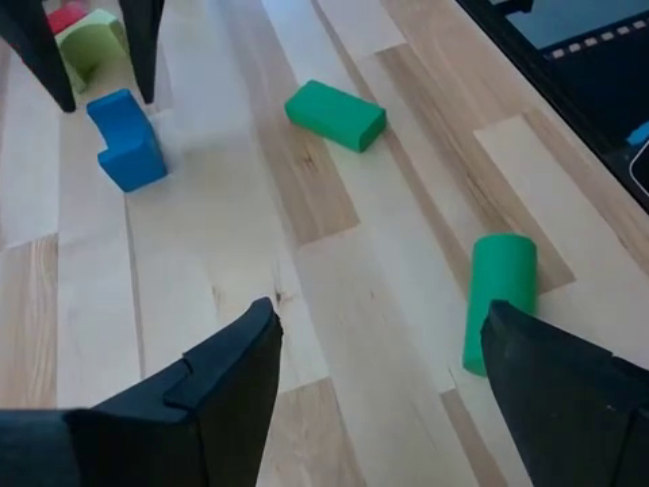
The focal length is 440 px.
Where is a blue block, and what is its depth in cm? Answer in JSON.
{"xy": [133, 161], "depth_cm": 26.6}
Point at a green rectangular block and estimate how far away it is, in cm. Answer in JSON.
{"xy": [345, 119], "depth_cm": 27.1}
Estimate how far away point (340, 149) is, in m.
0.277
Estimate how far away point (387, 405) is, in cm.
19.7
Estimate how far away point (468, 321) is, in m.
0.195
